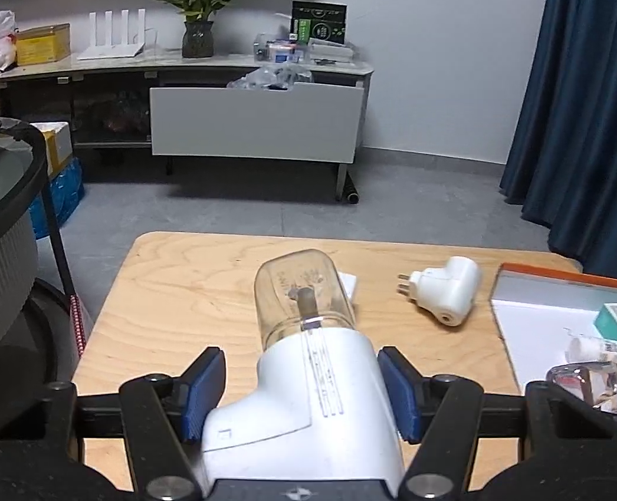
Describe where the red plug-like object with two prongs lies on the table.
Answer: The plug-like object with two prongs is white, not red, and it lies on the right side of the wooden table.
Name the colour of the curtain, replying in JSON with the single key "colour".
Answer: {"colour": "dark blue"}
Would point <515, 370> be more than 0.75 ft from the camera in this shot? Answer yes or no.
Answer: Yes.
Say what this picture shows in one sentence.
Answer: A gripper holds a white device with a clear cap above a wooden table, with a cabinet and a curtain in the room behind.
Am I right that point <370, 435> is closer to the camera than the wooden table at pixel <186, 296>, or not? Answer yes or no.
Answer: Yes.
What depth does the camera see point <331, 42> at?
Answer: About 4.4 ft from the camera.
